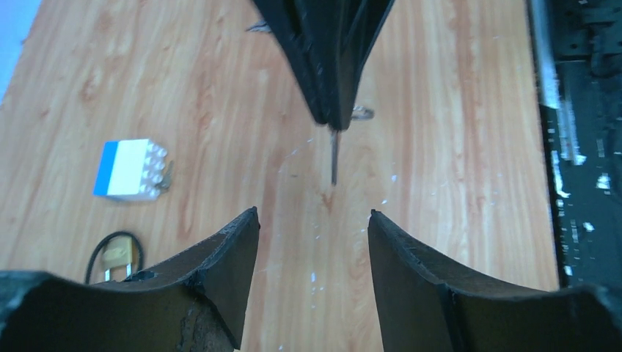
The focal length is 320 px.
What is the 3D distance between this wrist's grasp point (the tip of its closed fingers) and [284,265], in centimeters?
18.2

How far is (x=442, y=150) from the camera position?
31.6 centimetres

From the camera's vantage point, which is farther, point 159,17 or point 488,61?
point 159,17

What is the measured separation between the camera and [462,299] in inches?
2.21

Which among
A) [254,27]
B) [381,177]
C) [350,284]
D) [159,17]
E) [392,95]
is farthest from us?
[159,17]

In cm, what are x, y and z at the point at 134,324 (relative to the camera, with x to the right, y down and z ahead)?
(-2.9, 2.3, 5.0)

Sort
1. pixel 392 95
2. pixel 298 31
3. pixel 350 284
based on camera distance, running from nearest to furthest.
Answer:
pixel 298 31 → pixel 350 284 → pixel 392 95

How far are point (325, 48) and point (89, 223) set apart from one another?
1.298 ft

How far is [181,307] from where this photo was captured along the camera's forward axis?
2.40 inches

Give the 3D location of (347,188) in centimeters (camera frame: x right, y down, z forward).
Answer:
(3.1, 1.0, 32.4)

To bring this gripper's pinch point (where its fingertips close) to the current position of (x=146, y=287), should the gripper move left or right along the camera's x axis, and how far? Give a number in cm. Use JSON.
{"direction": "left", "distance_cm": 3.0}

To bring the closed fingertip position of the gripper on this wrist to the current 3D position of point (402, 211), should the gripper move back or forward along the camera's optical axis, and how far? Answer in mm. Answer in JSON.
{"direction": "forward", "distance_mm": 158}

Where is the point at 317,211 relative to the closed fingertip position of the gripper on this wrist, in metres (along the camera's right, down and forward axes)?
(0.003, 0.016, 0.174)

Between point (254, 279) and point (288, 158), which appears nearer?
point (254, 279)

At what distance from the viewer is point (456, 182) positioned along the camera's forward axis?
0.305 meters

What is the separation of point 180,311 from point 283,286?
0.261 metres

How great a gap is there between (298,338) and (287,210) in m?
0.122

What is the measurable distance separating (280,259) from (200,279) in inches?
9.90

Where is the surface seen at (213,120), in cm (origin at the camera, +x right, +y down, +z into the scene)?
(-12.4, -7.0, 38.1)

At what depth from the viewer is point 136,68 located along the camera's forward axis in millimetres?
430

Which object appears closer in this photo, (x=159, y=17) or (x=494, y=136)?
(x=494, y=136)

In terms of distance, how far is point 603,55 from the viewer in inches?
12.02

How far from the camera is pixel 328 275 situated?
0.304 m

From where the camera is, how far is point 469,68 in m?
0.335

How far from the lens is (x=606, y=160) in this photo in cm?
28.3

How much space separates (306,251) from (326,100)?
21.8cm

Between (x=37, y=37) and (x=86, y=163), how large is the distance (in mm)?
263
